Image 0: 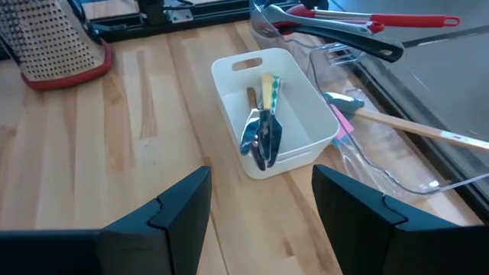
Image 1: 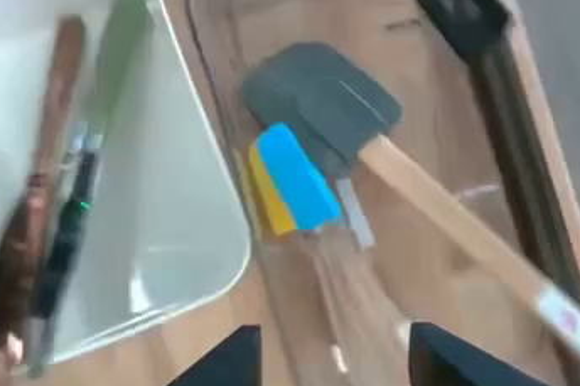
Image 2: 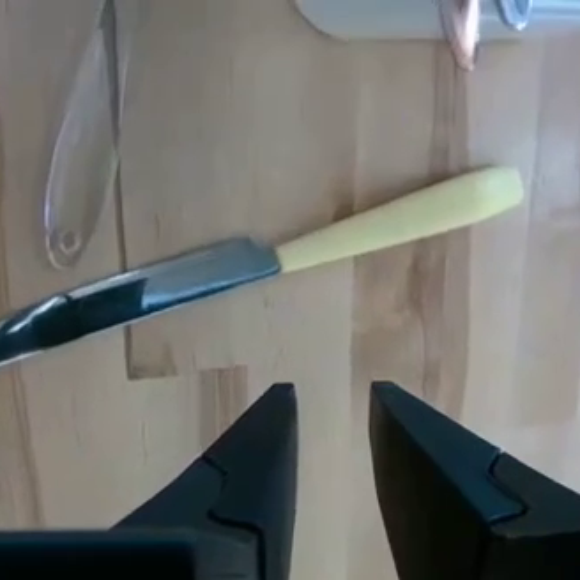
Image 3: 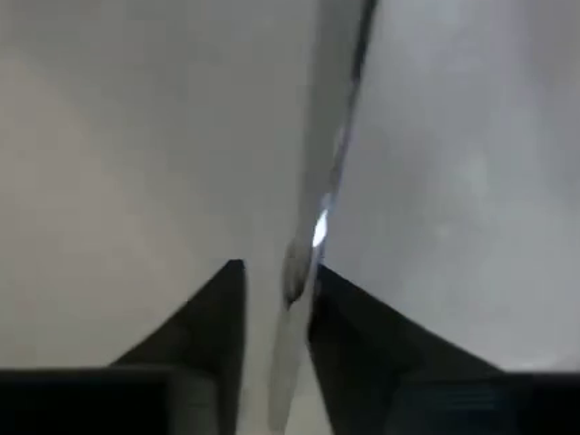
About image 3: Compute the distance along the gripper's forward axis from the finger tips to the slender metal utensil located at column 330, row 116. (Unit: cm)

For the fingertips to be even with the slender metal utensil located at column 330, row 116, the arm must advance 1.8 centimeters.

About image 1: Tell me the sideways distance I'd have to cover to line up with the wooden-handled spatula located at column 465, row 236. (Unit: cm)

The left/right gap between the gripper fingers and the wooden-handled spatula located at column 465, row 236 measures 7.0 centimeters to the right.

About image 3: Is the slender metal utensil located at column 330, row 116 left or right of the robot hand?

To reach the slender metal utensil located at column 330, row 116, the hand has to go right.

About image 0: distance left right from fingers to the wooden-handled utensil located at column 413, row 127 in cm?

The left-right offset of the wooden-handled utensil located at column 413, row 127 with respect to the end effector is 22.8 centimeters to the right.

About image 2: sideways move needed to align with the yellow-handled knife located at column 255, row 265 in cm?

To line the gripper up with the yellow-handled knife located at column 255, row 265, it needs to move 2.3 centimeters to the left.

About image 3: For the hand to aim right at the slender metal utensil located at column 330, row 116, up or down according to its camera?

From the wrist cam's viewpoint, getting the tool on the slender metal utensil located at column 330, row 116 means going up.

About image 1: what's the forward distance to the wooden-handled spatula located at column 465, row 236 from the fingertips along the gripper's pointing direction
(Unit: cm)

For the fingertips to be even with the wooden-handled spatula located at column 465, row 236, the arm must advance 15.2 centimeters.

